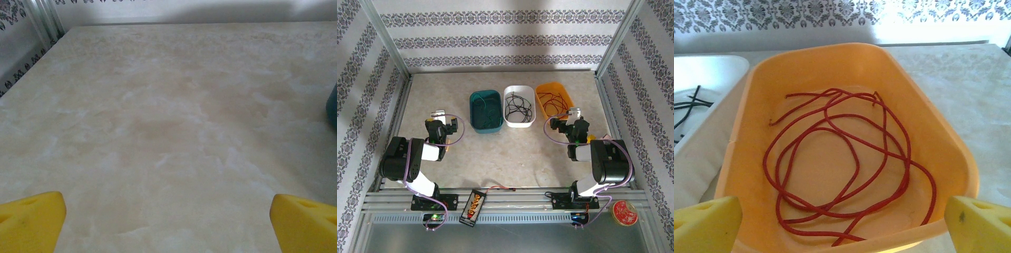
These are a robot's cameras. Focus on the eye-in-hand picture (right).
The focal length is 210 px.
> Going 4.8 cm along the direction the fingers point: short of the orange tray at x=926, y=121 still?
Yes.
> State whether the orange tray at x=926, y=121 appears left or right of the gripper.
Right.
